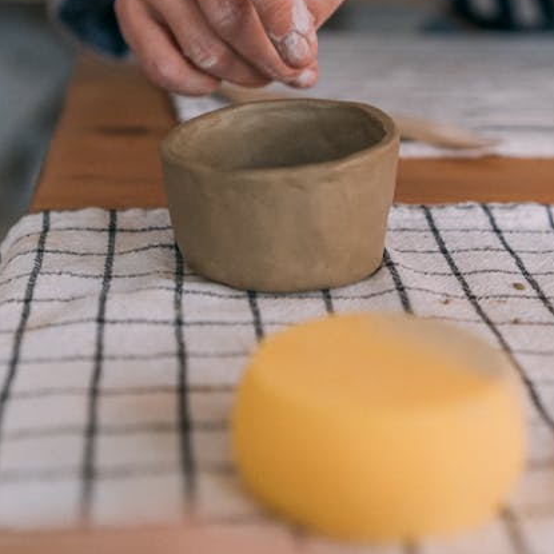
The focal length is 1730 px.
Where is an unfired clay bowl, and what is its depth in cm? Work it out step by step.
Position in the image: (282, 192)
Edge pixels: (170, 200), (394, 184)
Apparent size = sqrt((394 - 170)^2 + (200 - 184)^2) = 225 px
Physical size ≈ 7.9 cm
Depth = focal length * physical size / apparent size = 1730 * 7.9 / 225 = 60.7 cm
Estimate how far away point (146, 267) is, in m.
0.636
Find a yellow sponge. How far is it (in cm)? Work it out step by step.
Position in the image: (378, 427)
Edge pixels: (234, 417), (522, 435)
Apparent size = sqrt((522 - 234)^2 + (435 - 417)^2) = 289 px
Physical size ≈ 8.2 cm
Depth = focal length * physical size / apparent size = 1730 * 8.2 / 289 = 49.1 cm
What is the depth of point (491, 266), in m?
0.642
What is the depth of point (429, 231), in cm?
67.9
